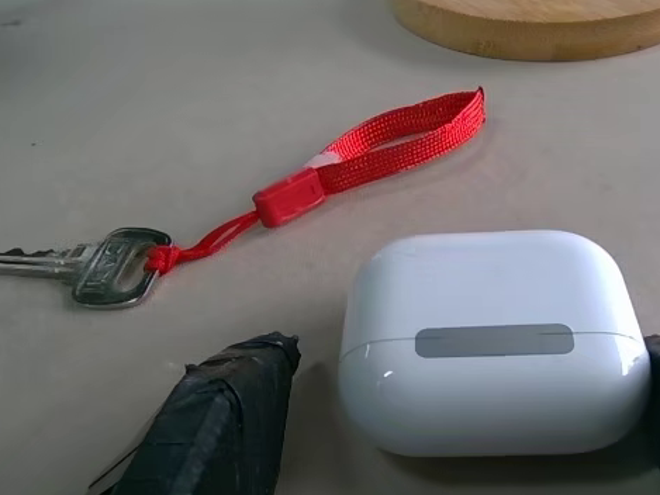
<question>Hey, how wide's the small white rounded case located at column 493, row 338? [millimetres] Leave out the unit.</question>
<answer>48</answer>
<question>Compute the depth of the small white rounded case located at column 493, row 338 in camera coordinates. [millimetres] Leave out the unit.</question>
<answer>86</answer>
